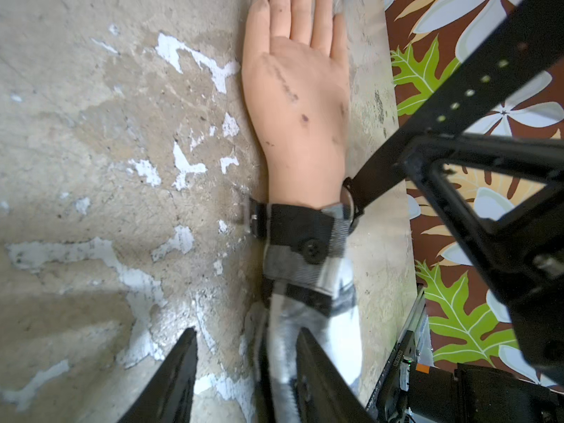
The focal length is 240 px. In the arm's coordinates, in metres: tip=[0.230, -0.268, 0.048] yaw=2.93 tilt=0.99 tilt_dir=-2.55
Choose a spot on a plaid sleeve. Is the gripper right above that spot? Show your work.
Plaid sleeve: at (309, 288)
Going straight down, the gripper lands at: (194, 323)
Error right in the image ≈ 0.050 m
Error up in the image ≈ 0.015 m
Image right, in the arm's axes = (cos(yaw), sin(yaw)) = (cos(2.93), sin(2.93)) = (-0.978, 0.210)
Image up, in the arm's axes = (-sin(yaw), cos(yaw)) = (-0.210, -0.978)
Move = error right × image right + error up × image up = 0.050 × (-0.978, 0.210) + 0.015 × (-0.210, -0.978) = (-0.052, -0.004) m
New position = tip + move = (0.230, -0.268) + (-0.052, -0.004) = (0.178, -0.272) m
Distance to move = √((-0.052)² + (-0.004)²) = 0.052 m
Lined up (within 0.02 m)? 0.052 ≥ 0.02, so no
